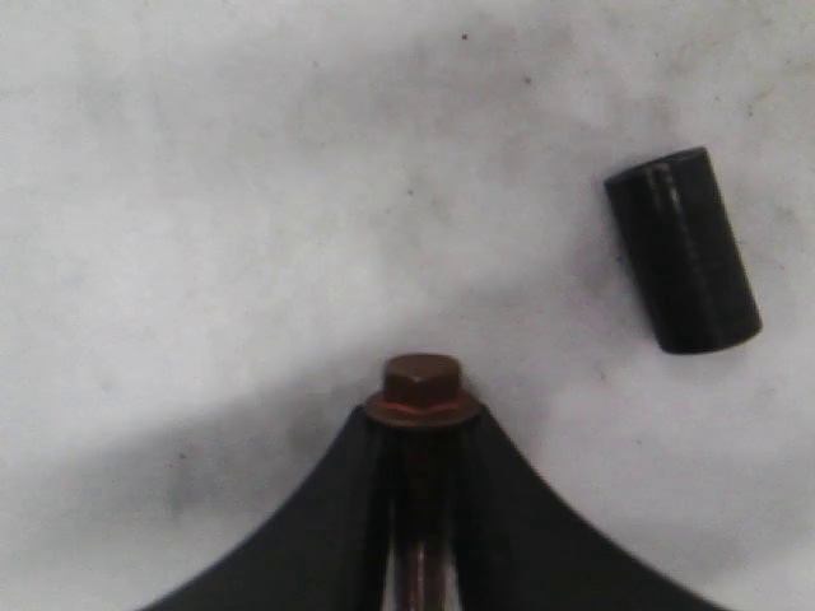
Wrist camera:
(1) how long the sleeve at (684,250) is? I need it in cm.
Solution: 3.2
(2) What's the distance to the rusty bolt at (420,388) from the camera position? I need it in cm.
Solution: 10.7
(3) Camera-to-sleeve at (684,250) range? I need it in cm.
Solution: 9.9
